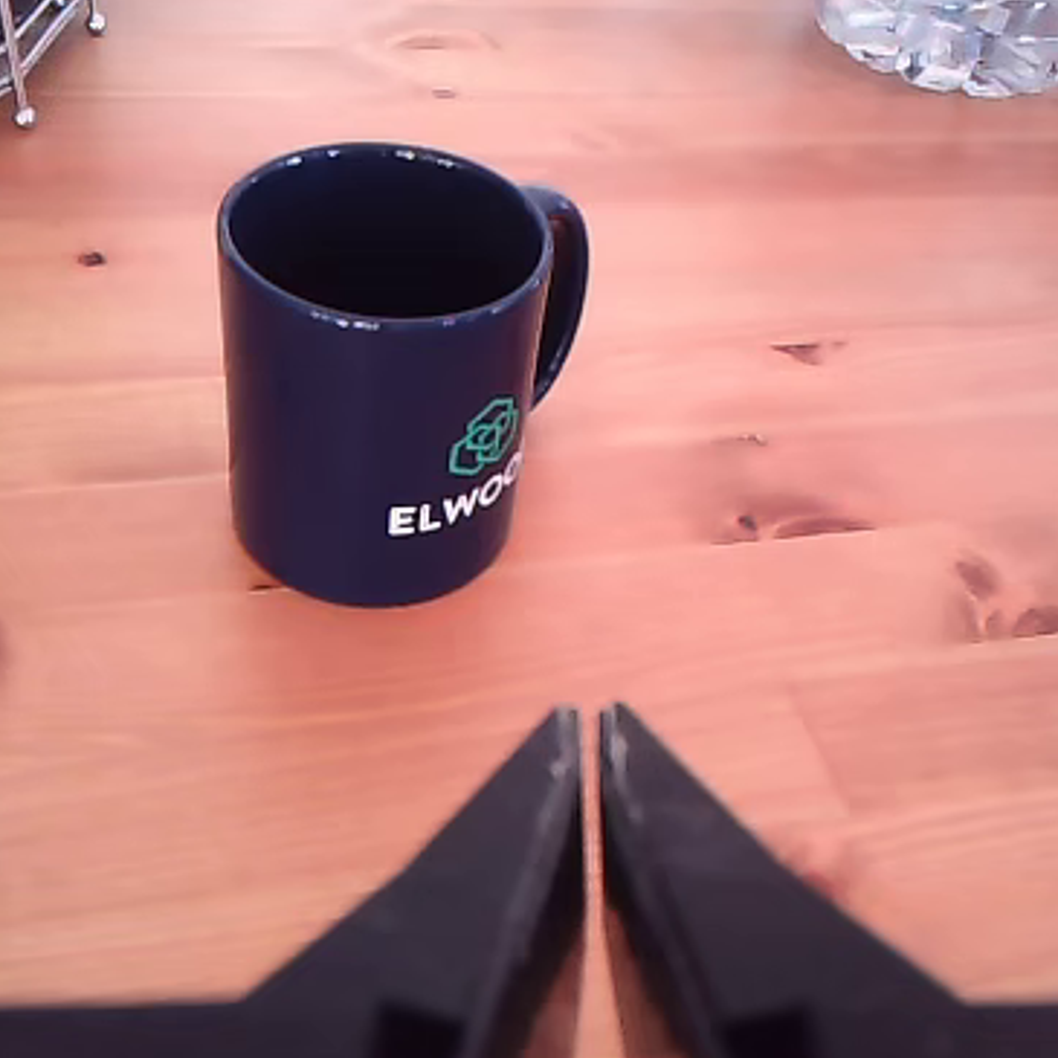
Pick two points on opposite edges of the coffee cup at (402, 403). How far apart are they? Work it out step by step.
Real span ≈ 12.2 cm
Endpoints: (402, 146), (402, 604)
Span in the image = 604 - 146 = 458 px
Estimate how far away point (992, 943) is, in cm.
30.1
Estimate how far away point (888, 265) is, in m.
0.517
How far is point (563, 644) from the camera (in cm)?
35.1
